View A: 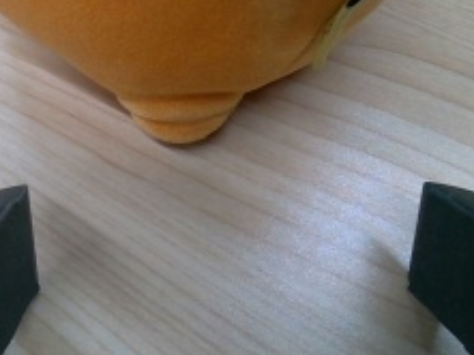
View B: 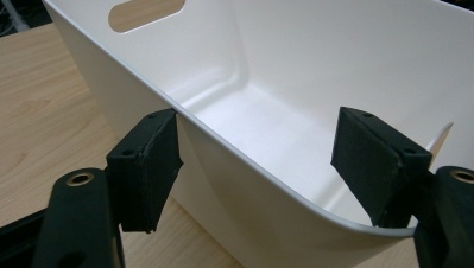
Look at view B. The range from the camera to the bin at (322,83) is 0.281 m.
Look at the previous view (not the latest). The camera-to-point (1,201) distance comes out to 0.075 m.
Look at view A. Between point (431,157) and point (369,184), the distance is 0.019 m.
